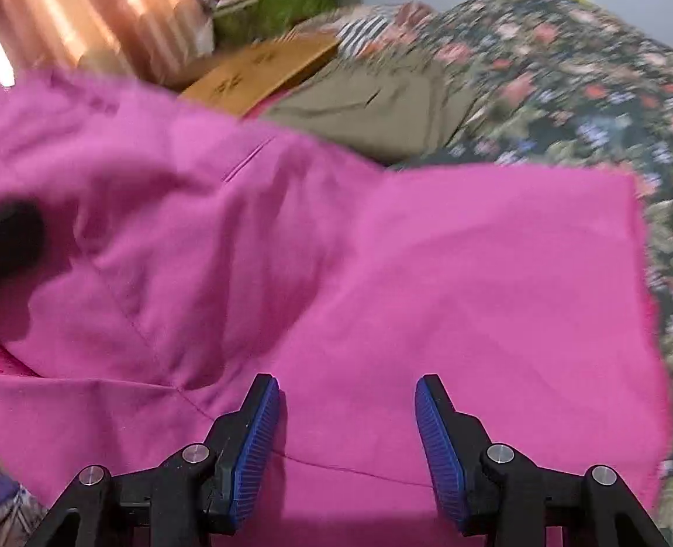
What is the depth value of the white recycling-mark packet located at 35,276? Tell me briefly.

I don't see the white recycling-mark packet anywhere in the frame.

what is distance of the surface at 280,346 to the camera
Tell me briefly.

It's roughly 5.3 inches from the lens.

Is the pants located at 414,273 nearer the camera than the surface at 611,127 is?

Yes.

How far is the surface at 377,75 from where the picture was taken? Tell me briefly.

Maybe 14.5 inches.

